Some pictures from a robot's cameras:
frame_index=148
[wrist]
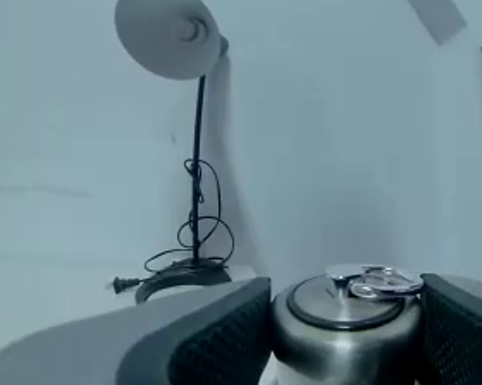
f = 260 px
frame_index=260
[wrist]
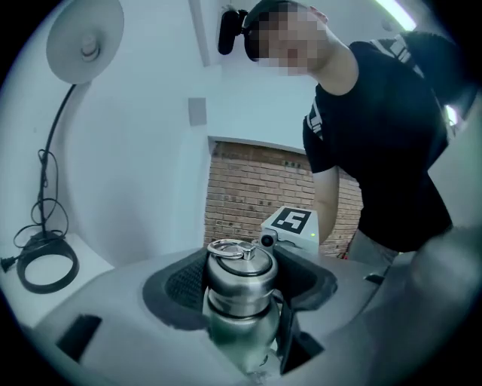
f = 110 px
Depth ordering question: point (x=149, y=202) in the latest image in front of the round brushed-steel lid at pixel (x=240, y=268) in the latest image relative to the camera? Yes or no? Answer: No
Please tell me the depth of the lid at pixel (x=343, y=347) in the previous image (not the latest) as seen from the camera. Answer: Maybe 2.8 in.
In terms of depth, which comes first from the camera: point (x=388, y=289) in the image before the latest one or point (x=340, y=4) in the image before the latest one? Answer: Should be point (x=388, y=289) in the image before the latest one.
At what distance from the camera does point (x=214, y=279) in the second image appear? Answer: The camera is 2.5 in from point (x=214, y=279) in the second image.
